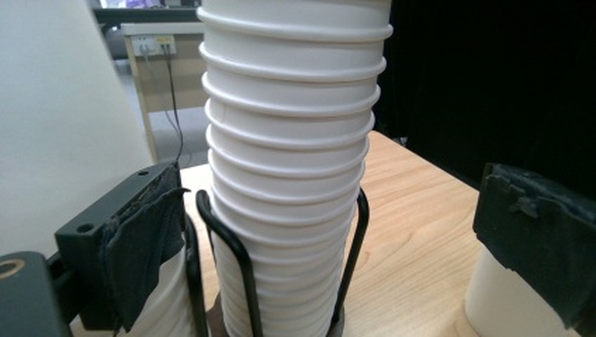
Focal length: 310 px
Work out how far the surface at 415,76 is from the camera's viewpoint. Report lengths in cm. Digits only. 129.8
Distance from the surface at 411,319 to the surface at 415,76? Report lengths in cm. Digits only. 123.3
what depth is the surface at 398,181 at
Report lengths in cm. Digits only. 43.8
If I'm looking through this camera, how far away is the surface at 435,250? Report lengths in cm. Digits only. 32.7
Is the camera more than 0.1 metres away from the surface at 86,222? No.
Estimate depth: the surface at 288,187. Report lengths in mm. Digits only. 137
